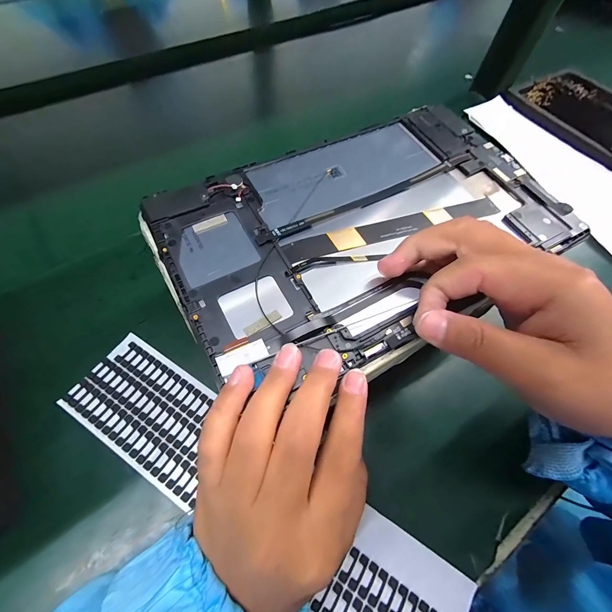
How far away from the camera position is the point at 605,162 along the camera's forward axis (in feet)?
1.249

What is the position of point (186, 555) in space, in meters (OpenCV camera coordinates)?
(-0.052, 0.109, 0.133)

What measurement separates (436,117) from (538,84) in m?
0.362

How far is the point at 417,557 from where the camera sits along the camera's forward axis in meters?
0.199

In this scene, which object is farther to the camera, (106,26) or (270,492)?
(106,26)

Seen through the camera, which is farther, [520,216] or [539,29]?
[539,29]

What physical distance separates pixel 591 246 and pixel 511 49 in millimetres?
274

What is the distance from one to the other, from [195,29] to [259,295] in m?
1.290

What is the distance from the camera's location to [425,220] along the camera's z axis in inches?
7.50

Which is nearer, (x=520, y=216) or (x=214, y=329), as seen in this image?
(x=214, y=329)

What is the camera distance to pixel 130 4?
0.901m

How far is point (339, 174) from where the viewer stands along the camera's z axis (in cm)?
20.6

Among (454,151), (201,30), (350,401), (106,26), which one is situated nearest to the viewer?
(350,401)

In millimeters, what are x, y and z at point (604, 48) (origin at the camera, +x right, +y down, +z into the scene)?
(592, -511, 605)

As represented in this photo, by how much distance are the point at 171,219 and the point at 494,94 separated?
1.631ft

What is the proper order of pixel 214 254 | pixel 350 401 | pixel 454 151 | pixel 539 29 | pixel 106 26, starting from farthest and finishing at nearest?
pixel 106 26 → pixel 539 29 → pixel 454 151 → pixel 214 254 → pixel 350 401

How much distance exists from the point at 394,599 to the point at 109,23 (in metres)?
1.400

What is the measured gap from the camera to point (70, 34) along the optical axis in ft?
2.982

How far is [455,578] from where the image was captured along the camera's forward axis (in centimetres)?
19.4

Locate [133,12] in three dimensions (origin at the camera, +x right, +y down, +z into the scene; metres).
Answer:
(-0.520, -0.885, 0.917)

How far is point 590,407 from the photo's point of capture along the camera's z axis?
10.8 cm

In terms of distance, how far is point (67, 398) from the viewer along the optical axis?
231mm
